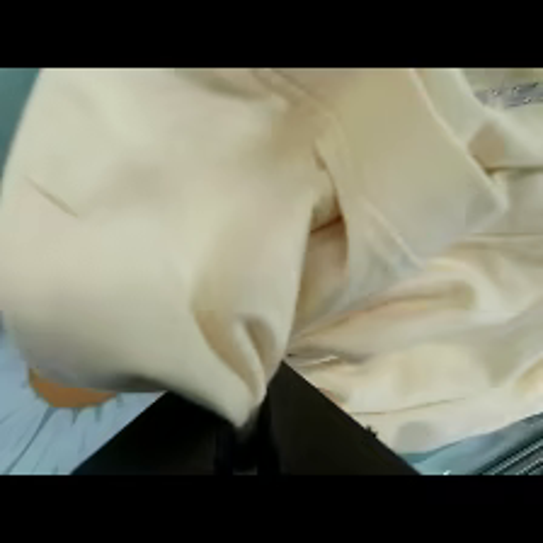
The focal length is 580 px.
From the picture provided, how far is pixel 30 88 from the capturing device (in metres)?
0.12

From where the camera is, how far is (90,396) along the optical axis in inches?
6.89

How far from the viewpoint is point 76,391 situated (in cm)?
17.0

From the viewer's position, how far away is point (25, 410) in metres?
0.16

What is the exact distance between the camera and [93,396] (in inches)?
6.91

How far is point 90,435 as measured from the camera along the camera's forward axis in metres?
0.18
